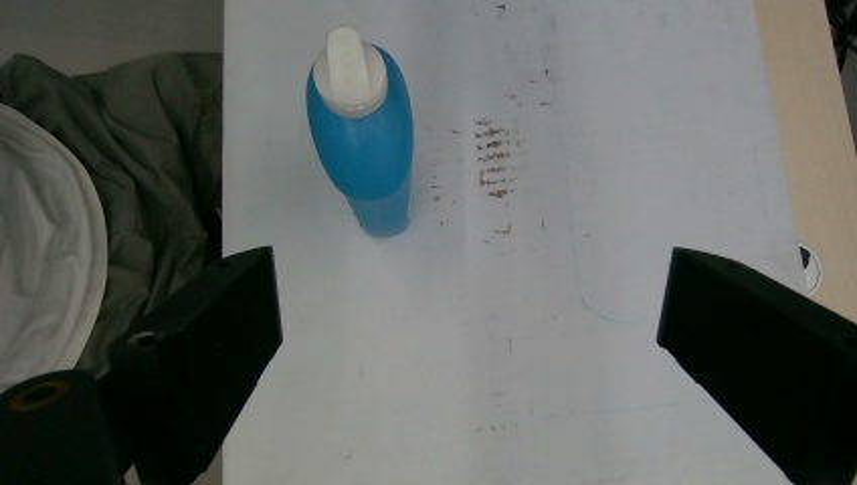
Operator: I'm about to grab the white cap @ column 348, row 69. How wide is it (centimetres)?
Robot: 3.5 centimetres.
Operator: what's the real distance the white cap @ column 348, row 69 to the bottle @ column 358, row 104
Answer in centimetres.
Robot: 1.5 centimetres.
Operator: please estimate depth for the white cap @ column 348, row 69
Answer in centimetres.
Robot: 19.3 centimetres.
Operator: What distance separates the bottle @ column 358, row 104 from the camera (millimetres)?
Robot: 201 millimetres.
